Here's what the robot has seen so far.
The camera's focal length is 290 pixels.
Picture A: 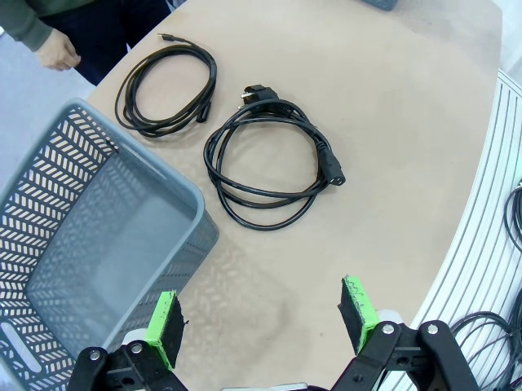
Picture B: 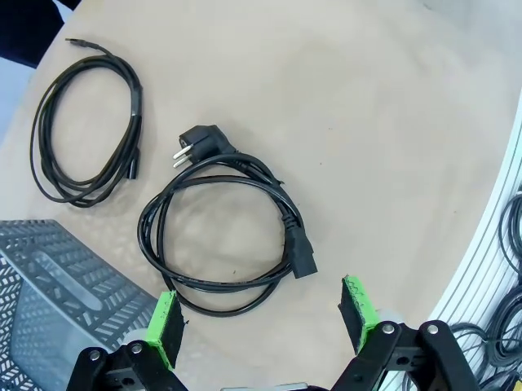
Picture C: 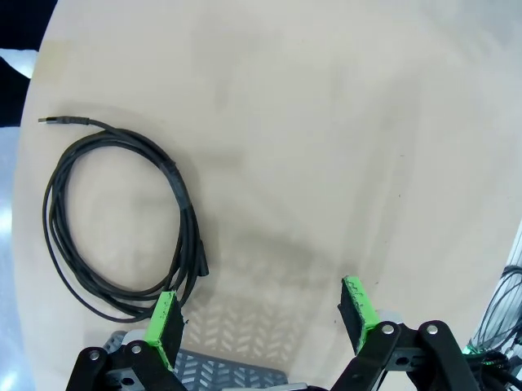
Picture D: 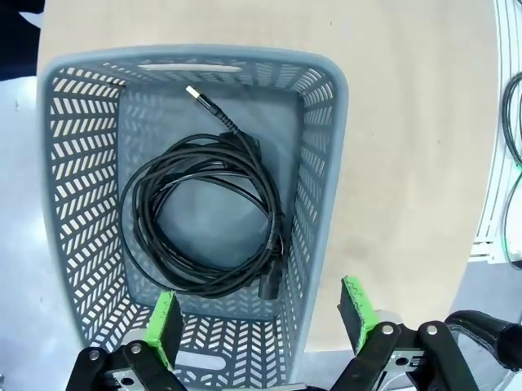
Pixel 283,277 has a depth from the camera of 32.8 cm.
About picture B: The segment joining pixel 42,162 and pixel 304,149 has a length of 30.6 cm.
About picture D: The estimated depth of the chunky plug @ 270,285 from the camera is 32.4 cm.
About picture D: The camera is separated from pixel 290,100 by 28.3 cm.
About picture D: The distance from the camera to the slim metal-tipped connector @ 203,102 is 28.0 cm.
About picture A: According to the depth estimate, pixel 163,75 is 41.0 cm from the camera.
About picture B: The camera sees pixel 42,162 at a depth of 27.5 cm.
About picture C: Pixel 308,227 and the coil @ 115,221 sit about 17.3 cm from each other.
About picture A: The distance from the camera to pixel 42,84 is 132.7 cm.
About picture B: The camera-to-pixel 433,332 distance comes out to 8.5 cm.
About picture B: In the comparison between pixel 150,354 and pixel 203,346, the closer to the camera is pixel 150,354.
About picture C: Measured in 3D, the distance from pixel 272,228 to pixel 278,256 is 2.8 cm.
